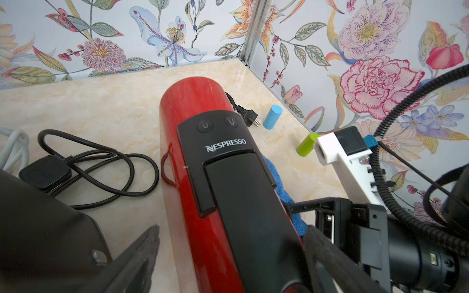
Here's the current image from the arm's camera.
Relative to my gripper, is the red coffee machine seen at (197, 101) on the left or the right? Answer: left
What's the distance from my viewpoint to the red coffee machine seen at (197, 101), in cm? Roughly is fine. Answer: 15 centimeters
Tool frame: the red coffee machine seen at (197, 101)'s up/down offset from the tool axis, in cm? Roughly is fine. Answer: up by 5 centimeters
